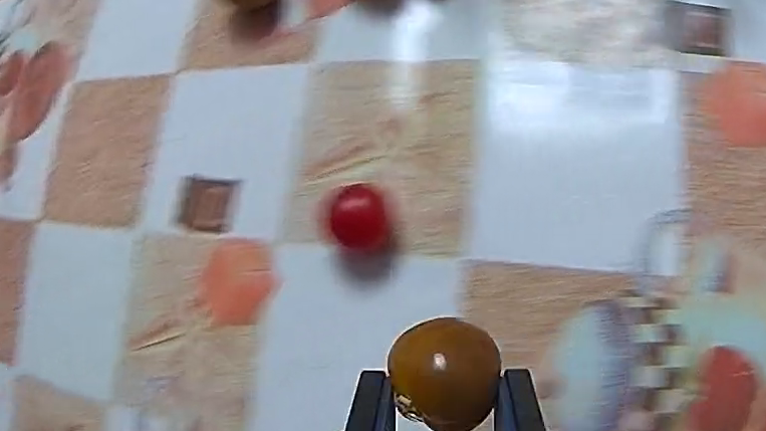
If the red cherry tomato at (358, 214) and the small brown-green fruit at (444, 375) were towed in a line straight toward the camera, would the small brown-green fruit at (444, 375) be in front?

yes

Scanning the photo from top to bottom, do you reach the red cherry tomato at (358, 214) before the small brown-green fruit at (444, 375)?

yes

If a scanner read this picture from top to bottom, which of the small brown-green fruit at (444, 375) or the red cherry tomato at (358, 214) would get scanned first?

the red cherry tomato

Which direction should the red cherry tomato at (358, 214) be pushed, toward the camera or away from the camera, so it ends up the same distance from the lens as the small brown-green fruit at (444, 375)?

toward the camera

